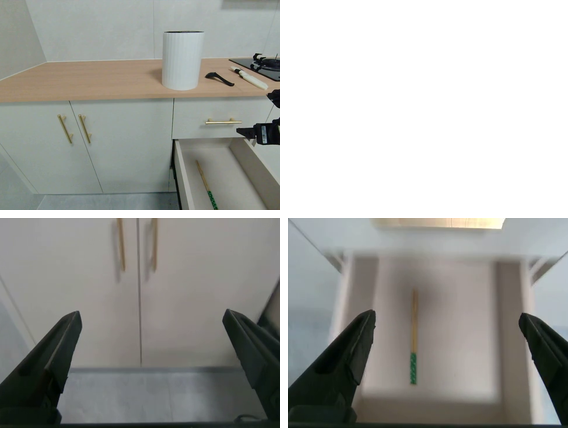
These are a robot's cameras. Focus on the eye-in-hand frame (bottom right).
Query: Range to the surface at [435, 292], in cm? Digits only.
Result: 48.9
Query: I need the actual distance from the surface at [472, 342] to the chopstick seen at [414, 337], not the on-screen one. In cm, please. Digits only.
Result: 14.0
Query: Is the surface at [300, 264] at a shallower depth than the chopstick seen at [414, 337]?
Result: Yes
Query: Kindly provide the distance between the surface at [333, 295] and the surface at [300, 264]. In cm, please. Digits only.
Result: 16.5
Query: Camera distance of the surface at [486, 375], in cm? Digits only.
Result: 43.6
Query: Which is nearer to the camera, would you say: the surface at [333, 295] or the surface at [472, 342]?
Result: surface at [472, 342]
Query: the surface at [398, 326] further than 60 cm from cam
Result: No
